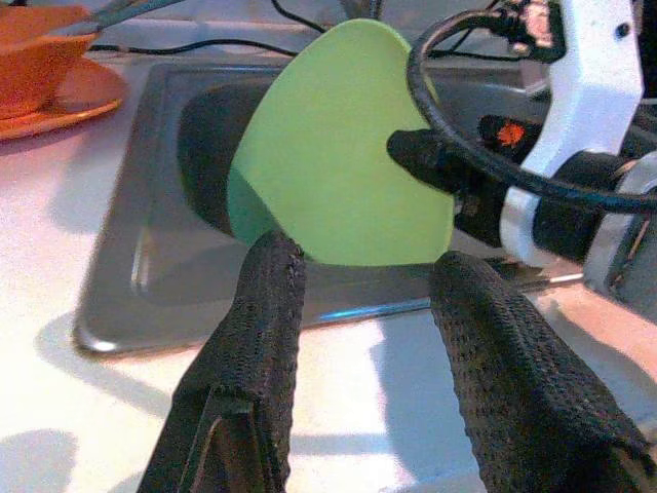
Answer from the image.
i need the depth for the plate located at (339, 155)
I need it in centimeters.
26.8
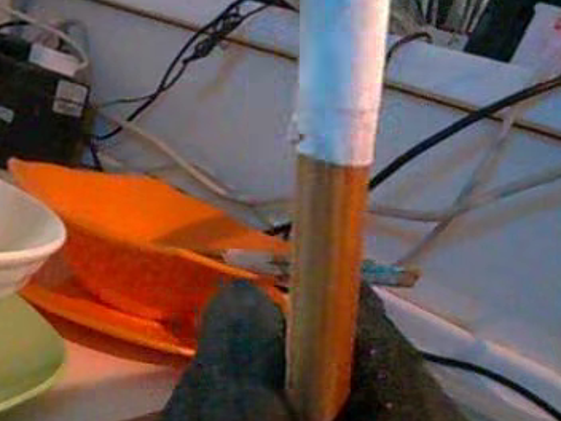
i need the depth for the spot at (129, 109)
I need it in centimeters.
67.0
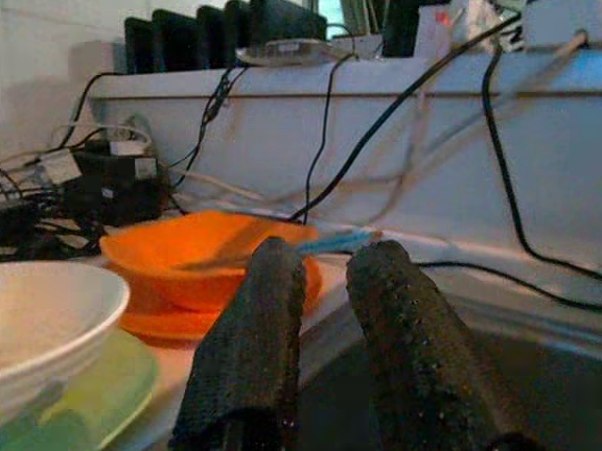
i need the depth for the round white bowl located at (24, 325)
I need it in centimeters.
26.5
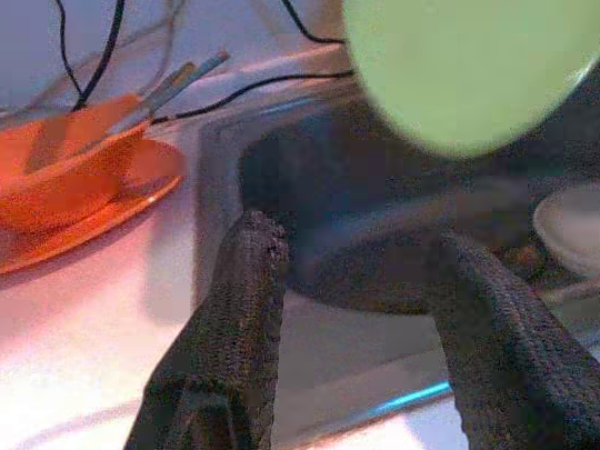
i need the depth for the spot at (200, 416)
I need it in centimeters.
5.7
